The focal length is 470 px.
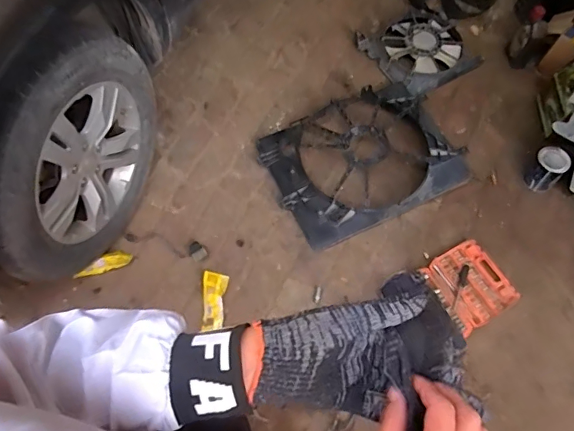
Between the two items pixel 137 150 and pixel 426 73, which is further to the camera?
pixel 426 73

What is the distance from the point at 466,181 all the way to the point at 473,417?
55.13 inches

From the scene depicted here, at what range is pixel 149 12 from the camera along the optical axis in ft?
4.241

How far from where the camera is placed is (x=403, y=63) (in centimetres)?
185.1

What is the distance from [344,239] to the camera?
5.172 ft

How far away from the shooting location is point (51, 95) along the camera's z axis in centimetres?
105.6

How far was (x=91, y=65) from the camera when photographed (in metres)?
1.137

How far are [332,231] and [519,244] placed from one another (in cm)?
64.8

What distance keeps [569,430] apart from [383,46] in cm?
146.3

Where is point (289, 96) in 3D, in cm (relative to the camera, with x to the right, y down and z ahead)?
(0.8, -47.6, 188.6)

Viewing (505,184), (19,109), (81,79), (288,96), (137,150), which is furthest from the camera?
(288,96)

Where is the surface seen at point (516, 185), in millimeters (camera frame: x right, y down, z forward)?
(821, -108, 1678)

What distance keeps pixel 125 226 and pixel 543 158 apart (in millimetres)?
1446

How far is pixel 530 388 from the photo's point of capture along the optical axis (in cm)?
138.8

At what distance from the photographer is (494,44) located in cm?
191.9

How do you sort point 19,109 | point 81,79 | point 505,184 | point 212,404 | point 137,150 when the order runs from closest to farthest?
point 212,404 < point 19,109 < point 81,79 < point 137,150 < point 505,184

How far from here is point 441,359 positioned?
402 mm

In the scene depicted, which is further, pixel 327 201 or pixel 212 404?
pixel 327 201

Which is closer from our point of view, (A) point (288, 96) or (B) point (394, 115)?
(B) point (394, 115)

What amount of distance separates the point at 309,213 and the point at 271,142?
1.050 ft

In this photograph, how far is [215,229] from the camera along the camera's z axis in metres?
1.646

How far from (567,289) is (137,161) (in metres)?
1.475

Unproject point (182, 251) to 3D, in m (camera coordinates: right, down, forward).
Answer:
(-0.354, 0.120, 1.581)
